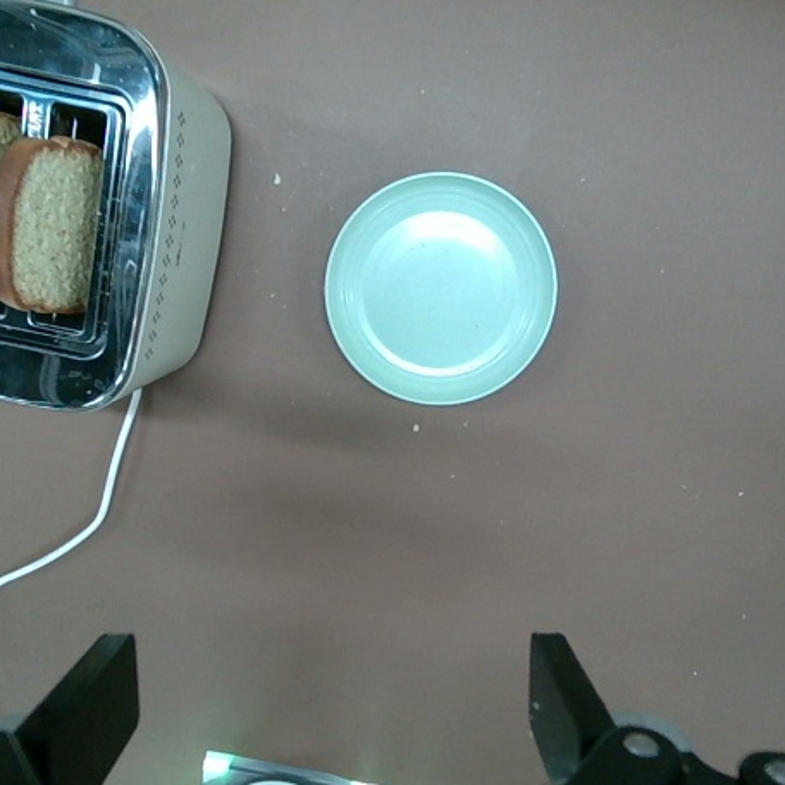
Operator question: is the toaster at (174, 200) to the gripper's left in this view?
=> Yes.
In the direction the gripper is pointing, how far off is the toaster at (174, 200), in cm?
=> 29.8 centimetres.
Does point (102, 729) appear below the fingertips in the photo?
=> Yes.
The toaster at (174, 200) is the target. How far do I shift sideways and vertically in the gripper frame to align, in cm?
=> 12.7 centimetres left, 16.7 centimetres up.
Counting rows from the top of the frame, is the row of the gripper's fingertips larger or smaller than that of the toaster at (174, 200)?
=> Larger.
